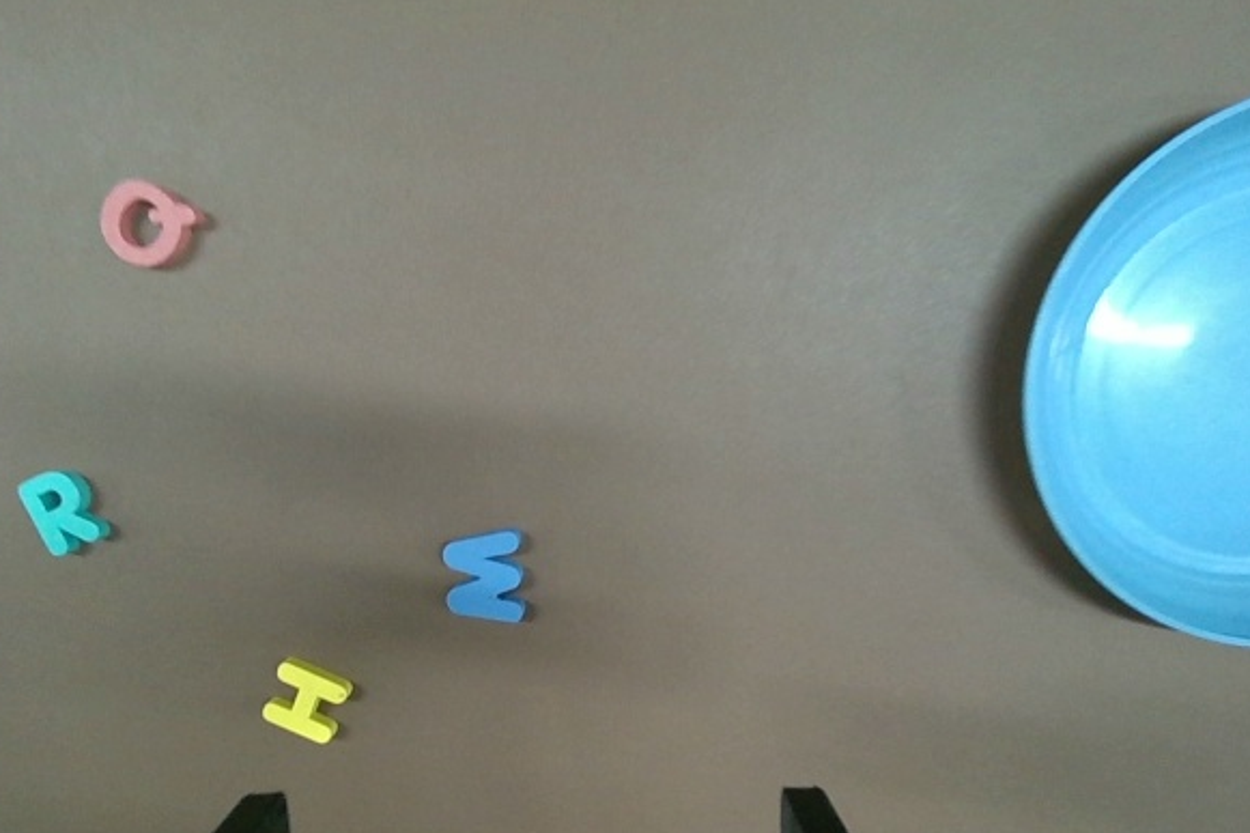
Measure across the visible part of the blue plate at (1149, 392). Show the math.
Physical size ~ 16.3 cm
Opposite edges: (1149, 158), (1149, 616)
Size in pixels = 616 - 158 = 458 px
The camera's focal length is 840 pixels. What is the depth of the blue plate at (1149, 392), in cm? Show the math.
Distance from the camera = focal length * physical size / size in pixels = 840 * 16.3 / 458 = 29.9 cm
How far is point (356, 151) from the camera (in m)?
0.324
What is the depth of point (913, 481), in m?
0.329
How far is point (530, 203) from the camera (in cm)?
32.2
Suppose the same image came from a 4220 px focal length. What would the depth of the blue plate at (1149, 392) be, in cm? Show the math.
Distance from the camera = focal length * physical size / size in pixels = 4220 * 16.3 / 458 = 150.2 cm
